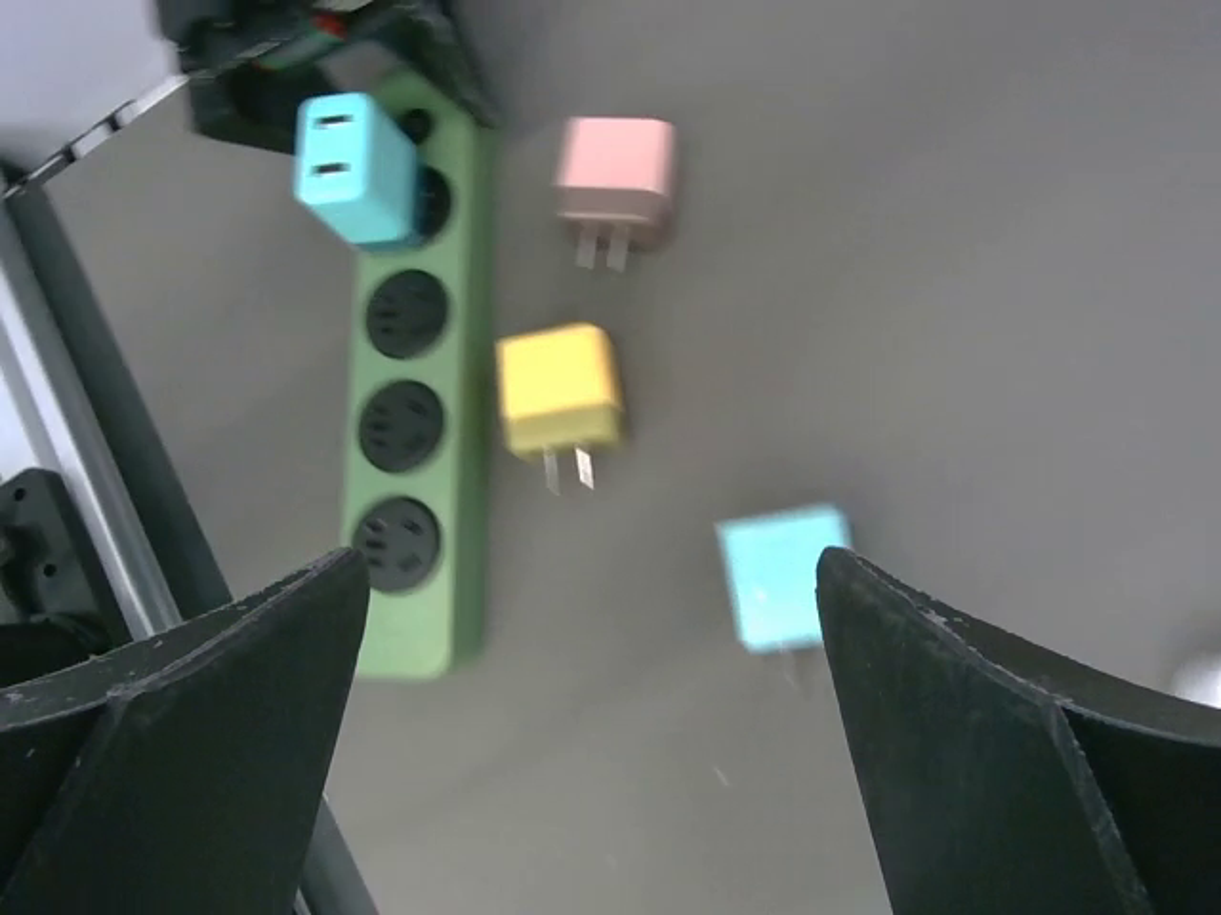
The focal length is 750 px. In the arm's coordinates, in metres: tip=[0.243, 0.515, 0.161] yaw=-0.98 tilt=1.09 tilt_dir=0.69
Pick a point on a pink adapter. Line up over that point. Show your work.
Pink adapter: pixel (617, 161)
Where the gripper would land: (660, 591)
Error right in the image ≈ -0.011 m
Error up in the image ≈ 0.163 m
Image right, in the arm's axes = (cos(yaw), sin(yaw)) = (cos(-0.98), sin(-0.98)) = (0.557, -0.830)
Image up, in the arm's axes = (-sin(yaw), cos(yaw)) = (0.830, 0.557)
Move = error right × image right + error up × image up = -0.011 × (0.557, -0.830) + 0.163 × (0.830, 0.557) = (0.129, 0.100) m
New position = tip + move = (0.243, 0.515) + (0.129, 0.100) = (0.372, 0.615) m
Length of the move = √(0.129² + 0.100²) = 0.163 m
Lined up before moving (within 0.02 m)? 0.163 ≥ 0.02, so no
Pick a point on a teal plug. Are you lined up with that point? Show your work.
Teal plug: pixel (357, 166)
Where the gripper would land: (660, 591)
Error right in the image ≈ -0.096 m
Error up in the image ≈ 0.141 m
Image right, in the arm's axes = (cos(yaw), sin(yaw)) = (cos(-0.98), sin(-0.98)) = (0.557, -0.830)
Image up, in the arm's axes = (-sin(yaw), cos(yaw)) = (0.830, 0.557)
Move = error right × image right + error up × image up = -0.096 × (0.557, -0.830) + 0.141 × (0.830, 0.557) = (0.064, 0.158) m
New position = tip + move = (0.243, 0.515) + (0.064, 0.158) = (0.307, 0.673) m
Length of the move = √(0.064² + 0.158²) = 0.170 m
Lined up (within 0.02 m)? 0.170 ≥ 0.02, so no
